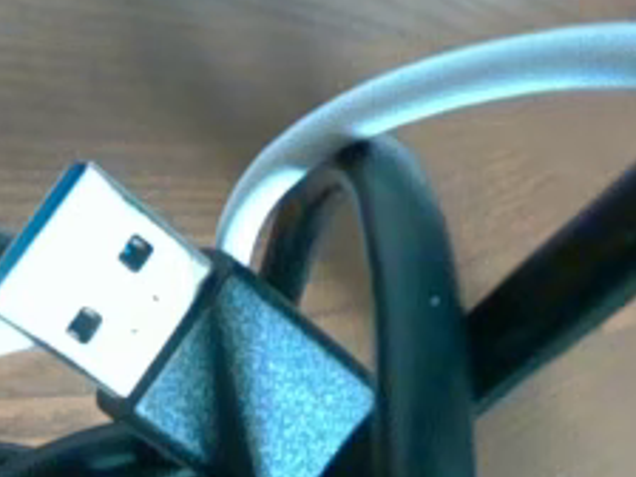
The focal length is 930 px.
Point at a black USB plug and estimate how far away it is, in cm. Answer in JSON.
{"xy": [225, 379], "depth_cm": 8.6}
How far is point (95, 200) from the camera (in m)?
0.08
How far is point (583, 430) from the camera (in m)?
0.62
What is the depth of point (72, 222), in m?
0.08
